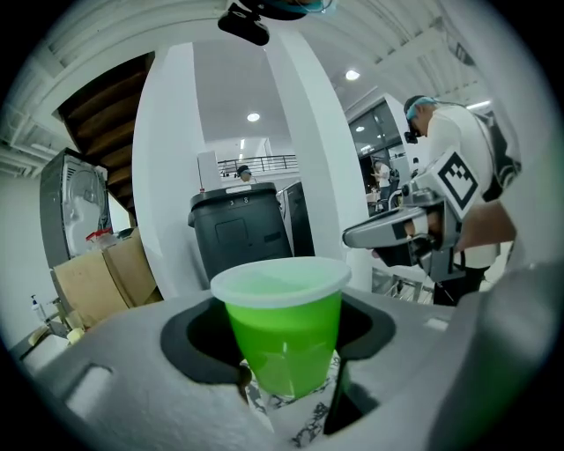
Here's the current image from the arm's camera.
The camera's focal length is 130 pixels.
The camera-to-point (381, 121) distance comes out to 3.53 m.
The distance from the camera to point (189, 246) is 0.85 m.
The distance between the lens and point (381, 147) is 3.93 m.
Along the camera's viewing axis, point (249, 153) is 4.85 m out.
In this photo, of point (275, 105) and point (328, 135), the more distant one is point (275, 105).
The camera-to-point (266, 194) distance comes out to 0.77 m.
